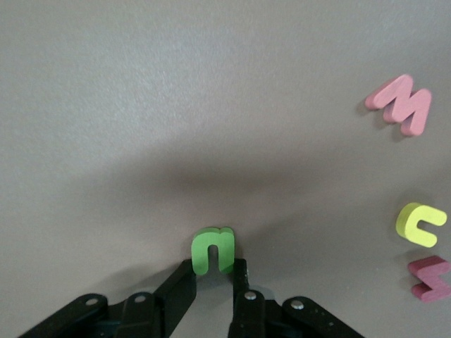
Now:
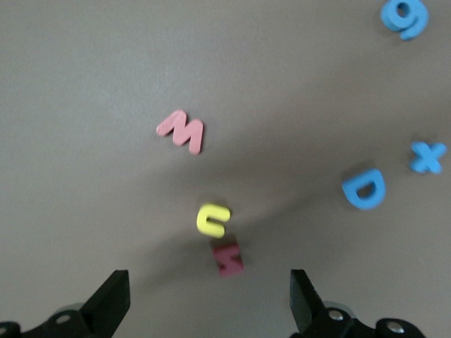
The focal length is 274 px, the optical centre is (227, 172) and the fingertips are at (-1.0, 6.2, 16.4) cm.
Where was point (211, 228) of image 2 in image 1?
[420, 235]
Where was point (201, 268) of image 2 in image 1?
[392, 287]
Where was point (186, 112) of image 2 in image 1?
[413, 78]
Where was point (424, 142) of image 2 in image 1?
out of view
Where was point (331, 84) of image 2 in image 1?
out of view
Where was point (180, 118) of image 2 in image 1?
[406, 86]
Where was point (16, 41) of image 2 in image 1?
out of view
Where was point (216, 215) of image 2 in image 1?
[430, 219]
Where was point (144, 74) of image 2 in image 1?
[356, 25]
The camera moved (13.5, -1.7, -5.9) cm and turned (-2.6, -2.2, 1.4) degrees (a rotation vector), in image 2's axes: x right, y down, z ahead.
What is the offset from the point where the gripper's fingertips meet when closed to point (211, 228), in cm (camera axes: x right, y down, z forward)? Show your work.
Same point in image 1: (420, 235)
Lens distortion: small
With the camera's turn undone = (420, 235) rotated by (2.6, 2.2, -1.4) degrees = (436, 219)
Shift in x = 436 - 211 = 225 px
Pixels from centre = 436 - 227 = 209 px
Depth = (focal length * move right - pixels from centre * move ahead) / shift = (274 * 13.5 - 209 * (-5.9)) / 225 = (3699 - (-1233.1)) / 225 = 4932.1 / 225 = 21.9 cm
Right of the camera = (x - centre x) * depth / focal length = (211 - 227) * 21.9 / 274 = -1.3 cm
Down from the camera = (y - centre y) * depth / focal length = (228 - 172) * 21.9 / 274 = 4.5 cm
Offset = (right, down, depth) - fingertips = (-1.3, 4.5, 21.9) - (-1.0, 6.2, 16.4) = (-0.3, -1.7, 5.5) cm
Would the fingertips close on that exact spot? no
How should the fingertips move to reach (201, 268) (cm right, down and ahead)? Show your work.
Same point in image 1: (392, 287)
Lens distortion: small
With the camera's turn undone = (392, 287) rotated by (2.6, 2.2, -1.4) degrees = (406, 271)
Shift in x = 406 - 201 = 205 px
Pixels from centre = 406 - 227 = 179 px
Depth = (focal length * move right - pixels from centre * move ahead) / shift = (274 * 13.5 - 179 * (-5.9)) / 205 = (3699 - (-1056.1)) / 205 = 4755.1 / 205 = 23.2 cm
Right of the camera = (x - centre x) * depth / focal length = (201 - 227) * 23.2 / 274 = -2.2 cm
Down from the camera = (y - centre y) * depth / focal length = (268 - 172) * 23.2 / 274 = 8.1 cm
Offset = (right, down, depth) - fingertips = (-2.2, 8.1, 23.2) - (-1.0, 6.2, 16.4) = (-1.2, 1.9, 6.8) cm
Would the fingertips close on that exact spot? no
